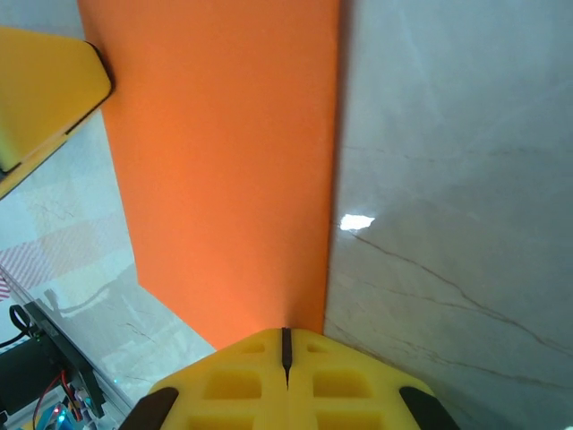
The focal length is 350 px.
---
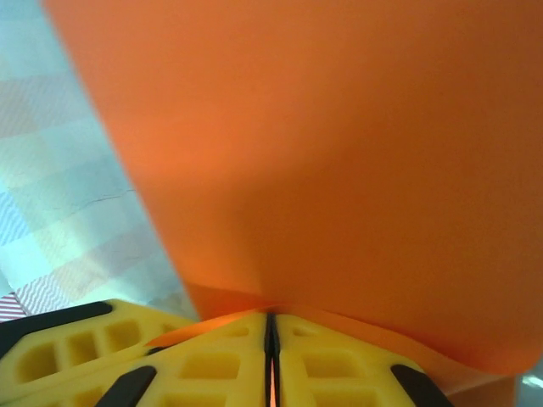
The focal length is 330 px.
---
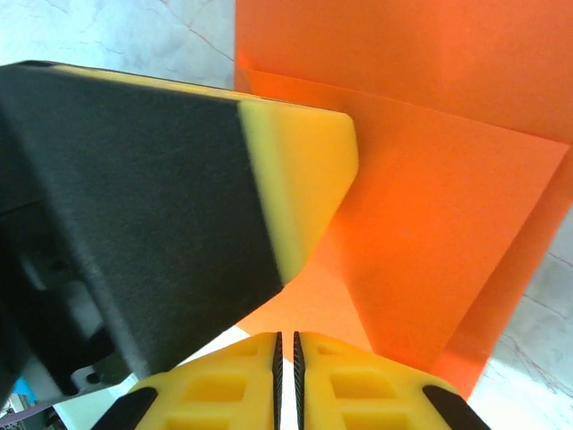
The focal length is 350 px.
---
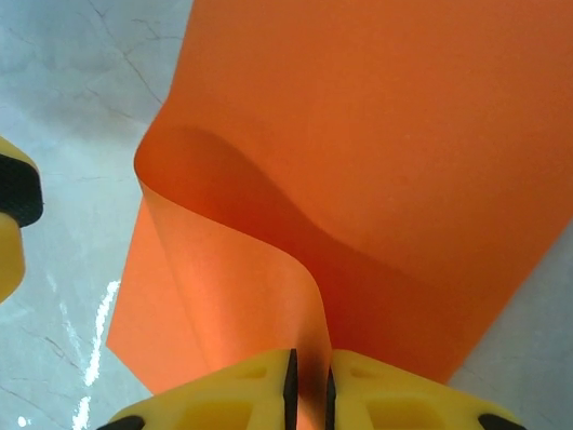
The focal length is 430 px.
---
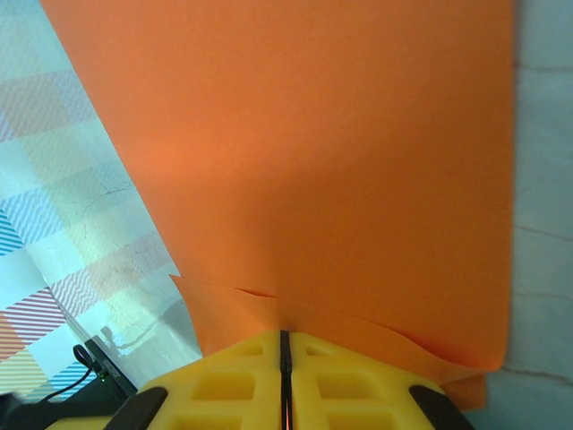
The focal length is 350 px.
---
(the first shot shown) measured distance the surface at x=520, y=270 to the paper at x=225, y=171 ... 6.3 cm
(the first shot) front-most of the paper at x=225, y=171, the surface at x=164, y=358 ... the paper at x=225, y=171
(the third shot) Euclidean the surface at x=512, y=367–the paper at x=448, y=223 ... 4.0 cm
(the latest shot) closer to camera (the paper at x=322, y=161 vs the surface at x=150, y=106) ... the paper at x=322, y=161
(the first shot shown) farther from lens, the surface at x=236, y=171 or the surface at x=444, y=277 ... the surface at x=236, y=171
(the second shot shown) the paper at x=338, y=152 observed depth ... 5.5 cm
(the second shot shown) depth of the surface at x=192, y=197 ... 8.5 cm
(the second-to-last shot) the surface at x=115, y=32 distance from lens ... 12.3 cm
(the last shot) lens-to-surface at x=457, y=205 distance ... 4.6 cm
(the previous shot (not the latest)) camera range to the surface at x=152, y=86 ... 11.9 cm
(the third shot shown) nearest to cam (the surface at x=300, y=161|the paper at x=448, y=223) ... the surface at x=300, y=161
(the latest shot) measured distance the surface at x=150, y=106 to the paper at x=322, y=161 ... 4.7 cm
